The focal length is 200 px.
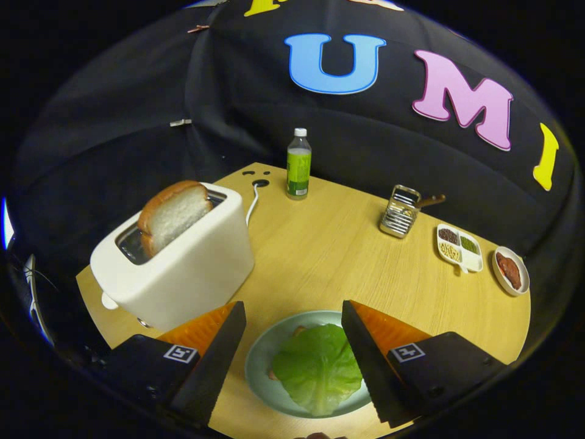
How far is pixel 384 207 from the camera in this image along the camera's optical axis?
1.884 ft

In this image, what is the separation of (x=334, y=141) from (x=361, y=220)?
0.323m

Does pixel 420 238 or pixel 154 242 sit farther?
pixel 420 238

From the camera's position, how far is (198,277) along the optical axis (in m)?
0.191

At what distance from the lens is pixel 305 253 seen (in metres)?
0.383

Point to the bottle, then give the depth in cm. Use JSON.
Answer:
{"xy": [299, 164], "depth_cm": 48.7}

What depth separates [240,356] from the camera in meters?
0.201

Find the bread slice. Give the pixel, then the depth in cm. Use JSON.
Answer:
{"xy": [172, 214], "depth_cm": 17.6}

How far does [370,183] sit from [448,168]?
11.07 inches

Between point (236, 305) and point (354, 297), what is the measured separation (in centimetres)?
23.3

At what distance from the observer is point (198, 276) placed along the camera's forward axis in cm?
19.0

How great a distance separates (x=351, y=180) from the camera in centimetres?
66.4

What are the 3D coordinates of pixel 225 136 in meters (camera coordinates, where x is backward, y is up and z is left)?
(-0.776, 0.418, 0.294)

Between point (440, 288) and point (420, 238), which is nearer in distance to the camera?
point (440, 288)

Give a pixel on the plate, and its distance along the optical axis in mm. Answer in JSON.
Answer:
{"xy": [262, 359], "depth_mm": 191}

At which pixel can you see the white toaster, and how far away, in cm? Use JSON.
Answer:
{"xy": [180, 256], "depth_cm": 15.8}

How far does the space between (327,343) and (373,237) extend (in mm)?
318

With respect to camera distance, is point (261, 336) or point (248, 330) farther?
point (248, 330)

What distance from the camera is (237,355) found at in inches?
7.98

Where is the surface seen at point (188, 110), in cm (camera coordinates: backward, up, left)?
(-66.2, 55.5, 45.7)

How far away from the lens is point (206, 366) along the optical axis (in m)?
0.058
